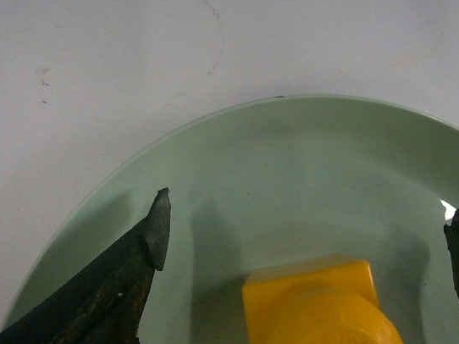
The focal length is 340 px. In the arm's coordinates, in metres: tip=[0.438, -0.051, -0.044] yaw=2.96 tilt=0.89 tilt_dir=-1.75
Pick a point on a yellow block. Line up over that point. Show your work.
Yellow block: pixel (314, 305)
Where the gripper would land: (300, 234)
Gap right in the picture ~ 0.000 m
Gap up in the picture ~ -0.019 m
Picture right, in the arm's axes = (cos(yaw), sin(yaw)) = (cos(2.96), sin(2.96)) = (-0.984, 0.181)
Picture up, in the arm's axes = (-sin(yaw), cos(yaw)) = (-0.181, -0.984)
Move = gap right * picture right + gap up * picture up = 0.000 * (-0.984, 0.181) + (-0.019) * (-0.181, -0.984) = (0.003, 0.019) m
Target = tip + move = (0.438, -0.051) + (0.003, 0.019) = (0.441, -0.032) m
Distance to move = sqrt(0.003**2 + 0.019**2) = 0.019 m
Lined up to begin with (within 0.02 m)? 0.019 < 0.02, so yes
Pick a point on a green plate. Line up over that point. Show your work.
Green plate: pixel (293, 152)
Where the gripper would land: (300, 234)
Gap right in the picture ~ -0.002 m
Gap up in the picture ~ 0.027 m
Picture right, in the arm's axes = (cos(yaw), sin(yaw)) = (cos(2.96), sin(2.96)) = (-0.984, 0.181)
Picture up, in the arm's axes = (-sin(yaw), cos(yaw)) = (-0.181, -0.984)
Move = gap right * picture right + gap up * picture up = -0.002 * (-0.984, 0.181) + 0.027 * (-0.181, -0.984) = (-0.003, -0.027) m
Target = tip + move = (0.438, -0.051) + (-0.003, -0.027) = (0.435, -0.078) m
Distance to move = sqrt((-0.003)**2 + (-0.027)**2) = 0.027 m
Lined up to begin with (within 0.02 m)? 0.027 >= 0.02, so no
